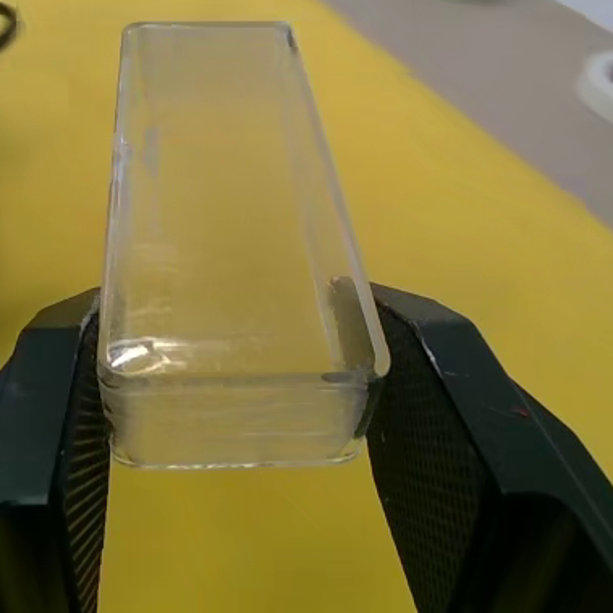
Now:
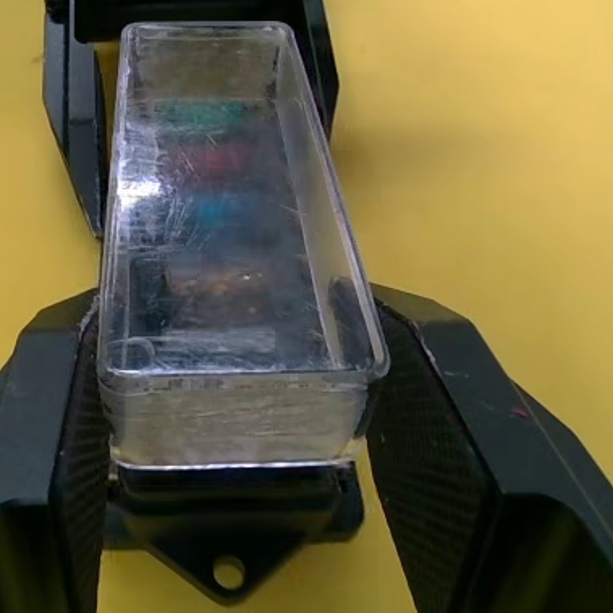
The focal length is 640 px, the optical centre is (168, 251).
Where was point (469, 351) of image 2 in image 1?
on the gripper
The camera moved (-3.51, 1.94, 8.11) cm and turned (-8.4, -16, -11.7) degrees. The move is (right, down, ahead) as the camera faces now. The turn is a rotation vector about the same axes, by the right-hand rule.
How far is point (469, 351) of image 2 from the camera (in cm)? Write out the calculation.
Match in image 1: it moves with the camera, so can't triangulate
Depth by eye ≈ 7.2 cm
